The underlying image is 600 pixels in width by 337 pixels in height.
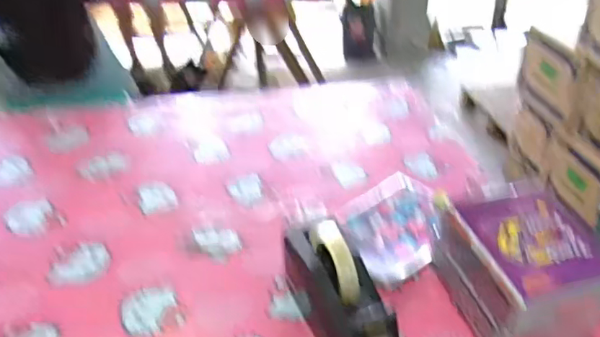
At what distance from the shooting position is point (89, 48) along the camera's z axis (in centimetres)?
188.5

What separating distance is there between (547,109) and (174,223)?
1684mm

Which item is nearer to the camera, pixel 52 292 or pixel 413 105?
pixel 52 292

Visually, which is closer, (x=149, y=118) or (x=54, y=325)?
(x=54, y=325)

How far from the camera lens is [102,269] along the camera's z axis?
0.815m

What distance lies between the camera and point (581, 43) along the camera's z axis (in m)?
1.906

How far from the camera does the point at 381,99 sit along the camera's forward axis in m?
1.273

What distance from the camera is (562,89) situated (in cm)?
201.6

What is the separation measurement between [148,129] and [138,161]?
0.384ft

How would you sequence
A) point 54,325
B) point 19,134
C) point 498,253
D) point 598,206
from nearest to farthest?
1. point 498,253
2. point 54,325
3. point 19,134
4. point 598,206

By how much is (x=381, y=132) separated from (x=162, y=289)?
562mm

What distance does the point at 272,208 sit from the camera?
0.917 meters

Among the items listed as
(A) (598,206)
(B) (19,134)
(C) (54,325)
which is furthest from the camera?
(A) (598,206)

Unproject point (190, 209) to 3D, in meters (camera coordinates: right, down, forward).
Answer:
(-0.165, 0.070, 0.926)

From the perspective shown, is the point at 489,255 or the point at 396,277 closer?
the point at 489,255

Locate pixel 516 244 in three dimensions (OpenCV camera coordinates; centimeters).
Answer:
(27.0, 9.4, 65.2)

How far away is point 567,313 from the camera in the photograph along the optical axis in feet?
2.031

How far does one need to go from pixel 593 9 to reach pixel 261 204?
4.997ft

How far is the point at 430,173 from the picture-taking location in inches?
39.45

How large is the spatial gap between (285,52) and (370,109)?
46.12 inches

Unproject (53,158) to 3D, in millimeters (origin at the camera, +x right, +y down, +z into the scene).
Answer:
(-415, -10, 1075)

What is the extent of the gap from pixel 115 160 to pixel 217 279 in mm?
384

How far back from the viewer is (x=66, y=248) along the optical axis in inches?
33.73
